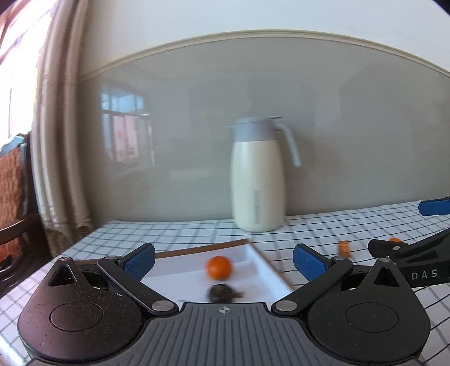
Q: Of the statements the grey lid is nearer or the orange fruit @ column 219, row 267 is nearer, regarding closeness to the lens, which one holds?
[1] the orange fruit is nearer
[2] the grey lid is nearer
A: [1]
Q: If this scene were split into depth-ordered layers for compositing, would the layer for the dark fruit @ column 220, row 292 sit above the layer for the grey lid?
[1] no
[2] yes
A: [2]
